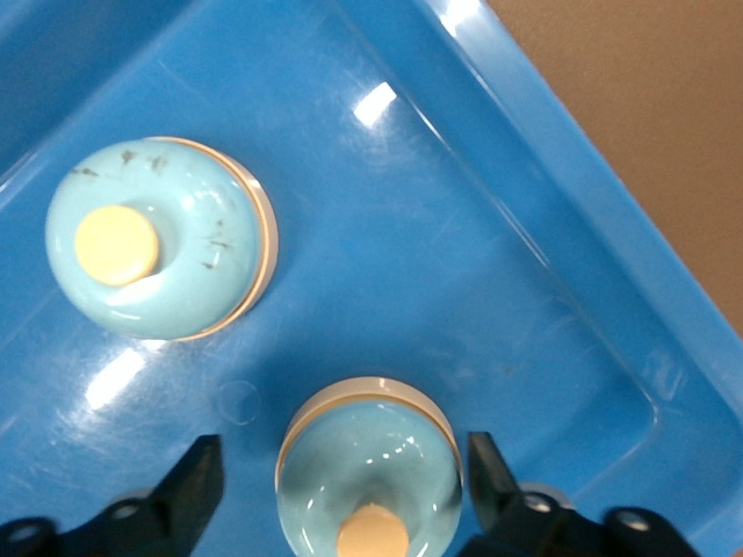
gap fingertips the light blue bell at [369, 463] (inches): 1.5
